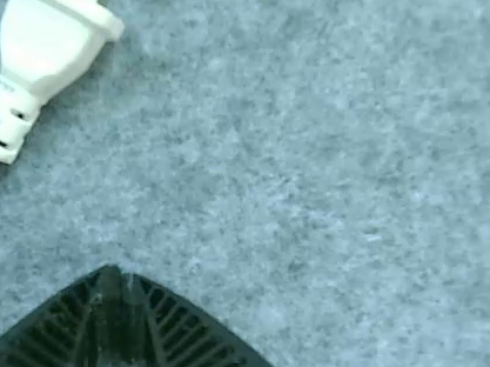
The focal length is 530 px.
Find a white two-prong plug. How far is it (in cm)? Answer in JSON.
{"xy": [55, 28], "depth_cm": 10.7}
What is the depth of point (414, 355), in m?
0.121
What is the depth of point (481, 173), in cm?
12.2
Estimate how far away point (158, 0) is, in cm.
12.0
